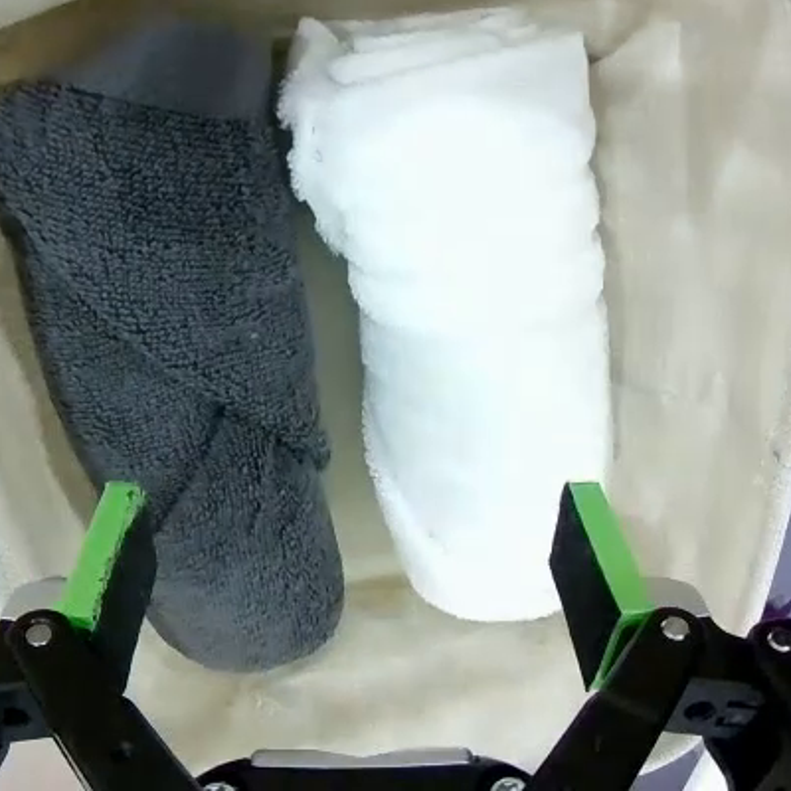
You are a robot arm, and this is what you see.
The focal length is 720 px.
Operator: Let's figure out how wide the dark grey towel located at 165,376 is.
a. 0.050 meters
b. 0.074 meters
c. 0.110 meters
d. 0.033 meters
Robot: b
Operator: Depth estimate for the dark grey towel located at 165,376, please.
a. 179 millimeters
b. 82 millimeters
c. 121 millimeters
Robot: a
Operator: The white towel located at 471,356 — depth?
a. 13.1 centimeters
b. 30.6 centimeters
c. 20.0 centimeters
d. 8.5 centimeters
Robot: c
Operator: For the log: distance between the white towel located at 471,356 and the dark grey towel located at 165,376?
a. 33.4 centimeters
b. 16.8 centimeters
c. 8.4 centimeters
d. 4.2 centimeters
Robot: c
